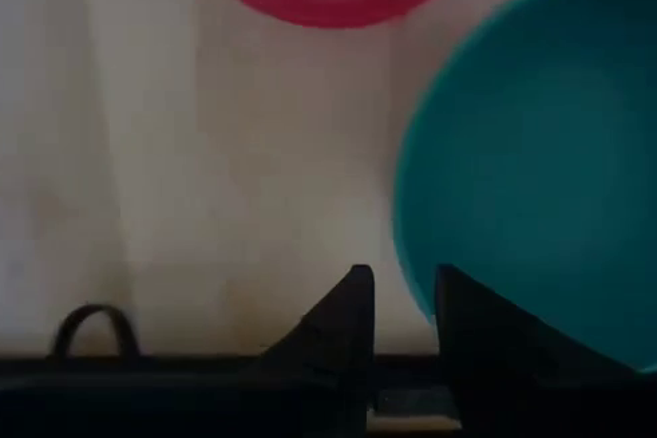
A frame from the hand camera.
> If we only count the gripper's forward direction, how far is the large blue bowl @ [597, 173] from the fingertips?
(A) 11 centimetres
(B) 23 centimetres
A
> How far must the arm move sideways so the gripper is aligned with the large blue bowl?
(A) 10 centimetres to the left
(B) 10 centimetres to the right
B
